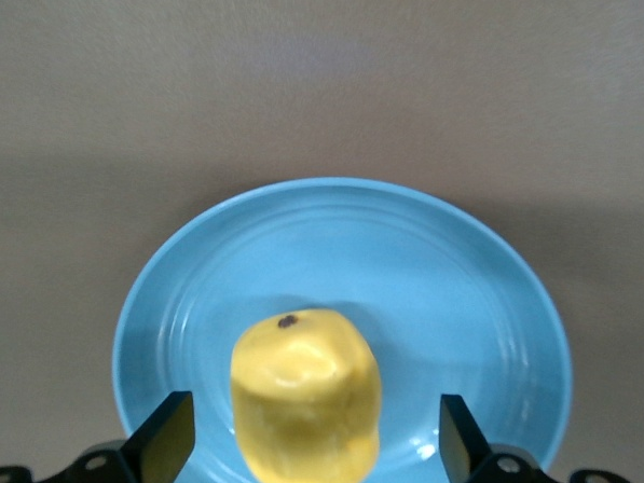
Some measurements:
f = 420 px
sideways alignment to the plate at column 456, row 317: 6.0 cm to the right.
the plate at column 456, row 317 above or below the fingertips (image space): Above.
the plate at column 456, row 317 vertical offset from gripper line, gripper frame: 2.8 cm up.
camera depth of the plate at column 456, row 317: 18.6 cm.
